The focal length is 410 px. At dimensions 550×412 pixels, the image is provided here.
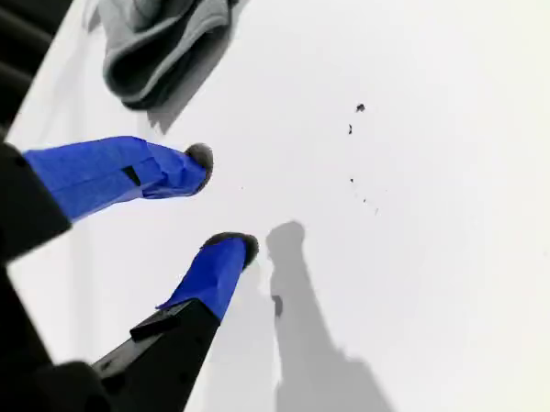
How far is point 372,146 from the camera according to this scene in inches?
5.71

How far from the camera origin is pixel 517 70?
11.6cm

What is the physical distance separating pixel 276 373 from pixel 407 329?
0.054 metres

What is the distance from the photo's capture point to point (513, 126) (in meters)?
0.113

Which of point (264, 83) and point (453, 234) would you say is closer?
point (453, 234)

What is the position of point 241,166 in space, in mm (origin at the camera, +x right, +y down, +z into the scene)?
(-16, -19, 196)

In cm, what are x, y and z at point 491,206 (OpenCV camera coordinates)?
(5.8, 0.0, 11.1)

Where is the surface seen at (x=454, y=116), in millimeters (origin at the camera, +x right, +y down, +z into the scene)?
(54, -27, 126)

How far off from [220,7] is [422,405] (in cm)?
21.2

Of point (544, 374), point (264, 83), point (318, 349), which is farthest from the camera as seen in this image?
point (264, 83)

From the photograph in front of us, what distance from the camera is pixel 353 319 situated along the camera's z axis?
132 mm

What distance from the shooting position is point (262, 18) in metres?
0.213

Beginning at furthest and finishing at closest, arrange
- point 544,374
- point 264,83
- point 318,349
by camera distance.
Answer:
point 264,83 > point 318,349 > point 544,374

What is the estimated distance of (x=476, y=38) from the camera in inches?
4.99

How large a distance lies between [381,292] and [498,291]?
3.3 cm

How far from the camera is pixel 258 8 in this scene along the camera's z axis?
0.715 feet

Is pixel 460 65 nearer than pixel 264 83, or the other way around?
pixel 460 65

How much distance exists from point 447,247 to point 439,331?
0.076ft

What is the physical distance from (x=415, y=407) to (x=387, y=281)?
35 millimetres

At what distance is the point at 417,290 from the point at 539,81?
66 millimetres

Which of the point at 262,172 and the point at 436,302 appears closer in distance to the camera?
the point at 436,302

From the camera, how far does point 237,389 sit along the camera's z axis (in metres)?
0.163

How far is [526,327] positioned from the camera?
3.92 inches
